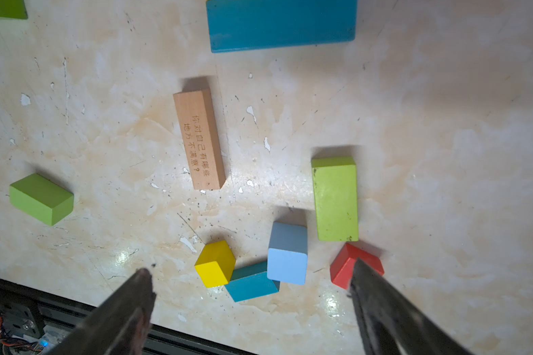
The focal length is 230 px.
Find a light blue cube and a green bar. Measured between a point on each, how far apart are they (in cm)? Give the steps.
Light blue cube: at (288, 239), depth ≈ 18.6 cm
Green bar: at (333, 171), depth ≈ 16.2 cm
Difference across the image ≈ 6.1 cm
Depth difference = 18.6 - 16.2 = 2.4 cm
Straight-line distance = √(difference across the image² + depth difference²) = √(6.1² + 2.4²) = 6.6 cm
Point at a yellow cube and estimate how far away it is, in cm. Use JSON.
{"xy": [216, 262], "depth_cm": 20.0}
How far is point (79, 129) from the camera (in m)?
0.218
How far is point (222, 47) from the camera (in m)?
0.152
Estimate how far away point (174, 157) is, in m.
0.206
